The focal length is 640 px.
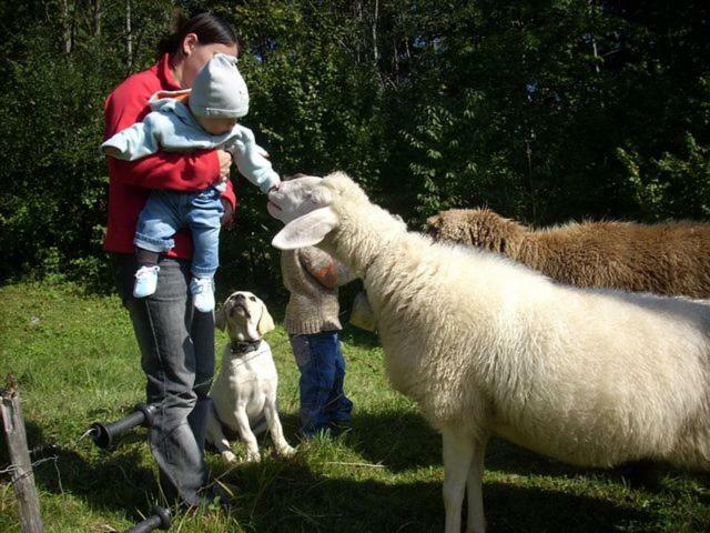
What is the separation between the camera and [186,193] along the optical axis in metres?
3.23

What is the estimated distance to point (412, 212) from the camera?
10625mm

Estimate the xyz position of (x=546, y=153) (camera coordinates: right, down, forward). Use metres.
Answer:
(3.50, -2.06, 11.72)

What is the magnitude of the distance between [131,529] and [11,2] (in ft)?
57.6

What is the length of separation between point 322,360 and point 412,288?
1539mm

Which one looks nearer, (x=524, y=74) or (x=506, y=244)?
(x=506, y=244)

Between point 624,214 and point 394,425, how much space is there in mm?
5910

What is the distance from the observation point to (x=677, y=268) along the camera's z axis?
4426mm

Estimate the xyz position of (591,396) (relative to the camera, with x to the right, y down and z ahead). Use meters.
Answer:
(1.14, 0.63, 3.08)

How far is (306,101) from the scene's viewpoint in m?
11.5

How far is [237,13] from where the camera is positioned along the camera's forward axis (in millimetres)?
18453

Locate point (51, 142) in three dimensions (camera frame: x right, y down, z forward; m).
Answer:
(-6.18, -2.52, 13.06)

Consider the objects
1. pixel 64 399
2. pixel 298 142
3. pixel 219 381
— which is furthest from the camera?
pixel 298 142

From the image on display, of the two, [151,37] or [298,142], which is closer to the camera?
[298,142]

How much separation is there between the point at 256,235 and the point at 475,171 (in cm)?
419

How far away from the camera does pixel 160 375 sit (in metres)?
3.29

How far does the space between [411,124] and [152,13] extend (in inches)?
356

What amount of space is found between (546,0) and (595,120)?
274 cm

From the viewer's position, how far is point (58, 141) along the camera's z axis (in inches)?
513

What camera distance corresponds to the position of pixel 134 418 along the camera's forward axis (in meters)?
3.19

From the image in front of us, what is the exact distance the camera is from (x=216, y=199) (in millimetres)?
3391

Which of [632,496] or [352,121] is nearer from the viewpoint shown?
[632,496]

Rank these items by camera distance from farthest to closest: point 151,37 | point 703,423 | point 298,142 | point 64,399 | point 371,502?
point 151,37 > point 298,142 > point 64,399 > point 371,502 > point 703,423
